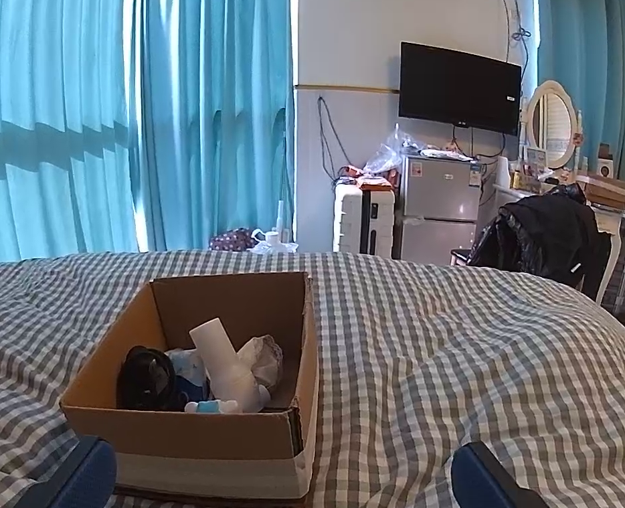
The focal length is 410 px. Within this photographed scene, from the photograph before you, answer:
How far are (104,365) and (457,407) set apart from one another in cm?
34.7

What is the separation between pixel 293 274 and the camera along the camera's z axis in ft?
1.472

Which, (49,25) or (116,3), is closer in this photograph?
(49,25)

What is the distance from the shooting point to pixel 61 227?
1474mm

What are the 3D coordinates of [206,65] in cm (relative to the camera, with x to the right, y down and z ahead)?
(-60.4, -114.8, 224.1)

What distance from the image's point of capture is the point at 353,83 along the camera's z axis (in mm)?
2211

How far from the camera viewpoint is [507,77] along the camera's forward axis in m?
2.107

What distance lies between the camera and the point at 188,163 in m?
2.400

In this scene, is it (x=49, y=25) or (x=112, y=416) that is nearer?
(x=112, y=416)

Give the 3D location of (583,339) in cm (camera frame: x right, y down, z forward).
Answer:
(32.3, 8.6, 40.4)

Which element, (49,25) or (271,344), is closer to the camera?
(271,344)

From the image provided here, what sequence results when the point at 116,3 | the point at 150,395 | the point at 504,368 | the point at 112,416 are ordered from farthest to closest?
1. the point at 116,3
2. the point at 504,368
3. the point at 150,395
4. the point at 112,416

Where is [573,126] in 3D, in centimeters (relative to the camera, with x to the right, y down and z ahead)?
(162.0, -86.0, 212.5)

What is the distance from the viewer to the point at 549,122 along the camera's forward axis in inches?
84.61

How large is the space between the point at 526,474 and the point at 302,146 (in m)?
2.217

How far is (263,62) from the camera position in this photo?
7.404 ft

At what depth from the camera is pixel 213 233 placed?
2.559 metres

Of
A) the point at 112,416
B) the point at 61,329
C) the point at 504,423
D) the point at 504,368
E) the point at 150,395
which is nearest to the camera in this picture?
the point at 112,416

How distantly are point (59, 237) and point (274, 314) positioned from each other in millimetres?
1408

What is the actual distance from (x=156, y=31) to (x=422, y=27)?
1.545m

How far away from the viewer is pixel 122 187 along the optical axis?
2.142 meters

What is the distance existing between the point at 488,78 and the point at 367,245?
4.159 ft

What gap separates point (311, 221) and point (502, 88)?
142.6 centimetres
